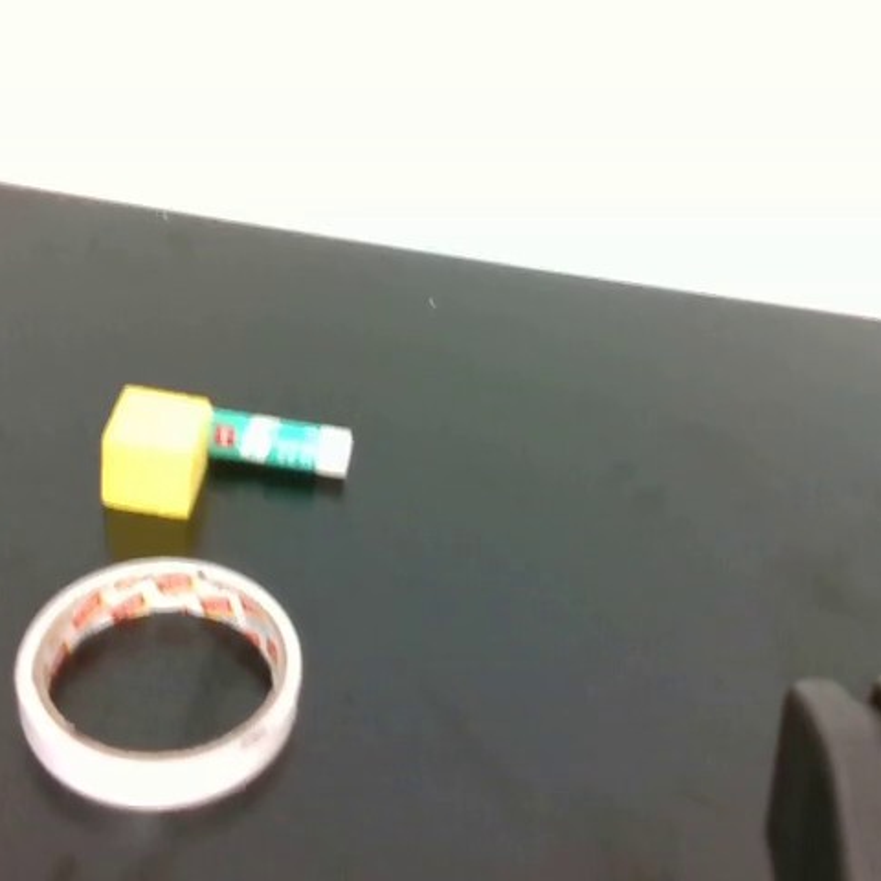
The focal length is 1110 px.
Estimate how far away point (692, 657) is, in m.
0.438
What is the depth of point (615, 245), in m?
0.657
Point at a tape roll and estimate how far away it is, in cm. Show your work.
Position in the image: (122, 779)
Edge pixels: (15, 684), (300, 684)
Size in pixels = 300 - 15 = 285 px
Real size ~ 9.0 cm
Distance = focal length * real size / size in pixels = 1110 * 9.0 / 285 = 35.1 cm
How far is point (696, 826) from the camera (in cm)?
37.9
